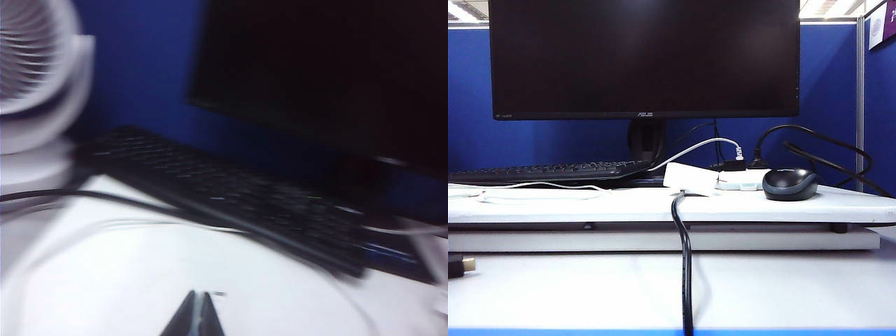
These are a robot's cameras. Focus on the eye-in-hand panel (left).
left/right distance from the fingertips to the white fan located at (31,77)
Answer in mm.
Should be 227 mm to the left.
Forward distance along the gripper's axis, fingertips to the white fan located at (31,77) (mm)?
It's 314 mm.
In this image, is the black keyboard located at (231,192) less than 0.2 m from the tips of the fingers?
no
